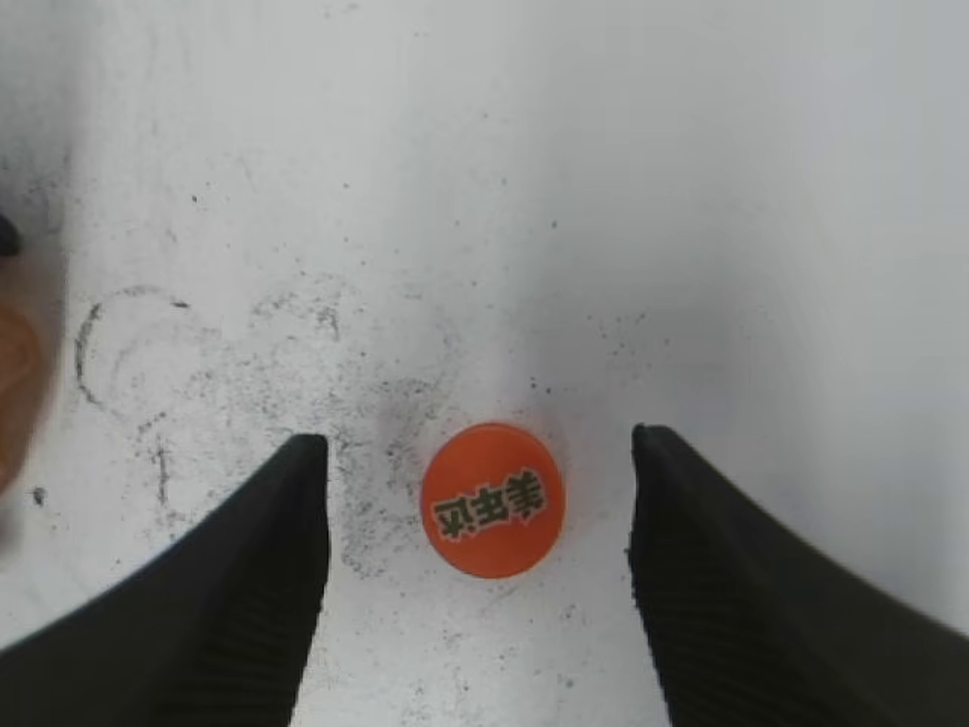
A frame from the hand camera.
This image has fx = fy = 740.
The cap near <494, 500> lies roughly 2 cm from the fingertips.
